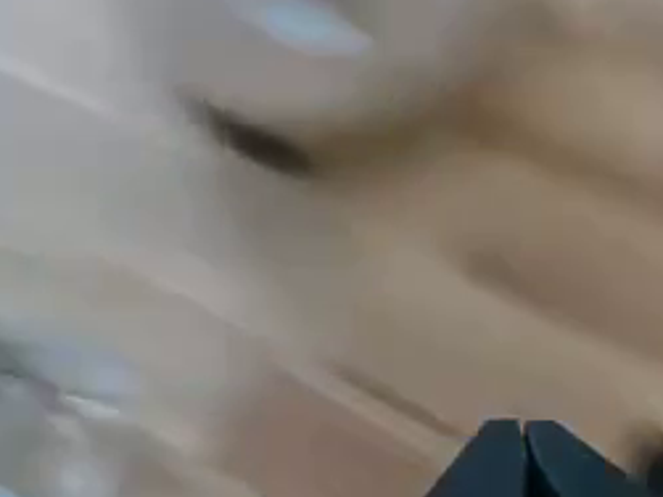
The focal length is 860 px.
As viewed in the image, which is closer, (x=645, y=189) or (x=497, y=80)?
(x=645, y=189)

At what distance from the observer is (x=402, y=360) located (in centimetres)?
26.9

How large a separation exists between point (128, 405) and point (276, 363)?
5.3cm

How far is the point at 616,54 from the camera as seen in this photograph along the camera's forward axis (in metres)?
0.281

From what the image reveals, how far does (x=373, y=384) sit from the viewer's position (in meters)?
0.269

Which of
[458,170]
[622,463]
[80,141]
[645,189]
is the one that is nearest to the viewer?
[622,463]

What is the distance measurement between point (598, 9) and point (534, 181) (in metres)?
0.066

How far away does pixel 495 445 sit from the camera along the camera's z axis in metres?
0.092

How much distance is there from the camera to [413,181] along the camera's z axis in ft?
0.945

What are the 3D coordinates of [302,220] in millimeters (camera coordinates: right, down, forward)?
(-9, -9, 296)

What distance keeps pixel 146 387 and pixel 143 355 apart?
1.1 centimetres

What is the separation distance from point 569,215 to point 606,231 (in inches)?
0.51

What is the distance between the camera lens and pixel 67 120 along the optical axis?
340mm

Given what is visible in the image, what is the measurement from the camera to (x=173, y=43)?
0.967 feet

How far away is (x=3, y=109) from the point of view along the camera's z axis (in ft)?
1.150

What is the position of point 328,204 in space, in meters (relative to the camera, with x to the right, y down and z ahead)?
(0.000, -0.014, 0.295)

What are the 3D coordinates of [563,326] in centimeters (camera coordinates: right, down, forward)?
(7.2, 2.4, 25.6)

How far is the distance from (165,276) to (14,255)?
0.061 metres

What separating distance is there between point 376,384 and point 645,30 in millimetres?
149

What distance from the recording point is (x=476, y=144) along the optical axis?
0.285 m

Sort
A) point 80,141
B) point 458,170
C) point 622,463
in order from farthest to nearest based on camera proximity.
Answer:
point 80,141 → point 458,170 → point 622,463

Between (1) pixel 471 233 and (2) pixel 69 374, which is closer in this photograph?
(1) pixel 471 233
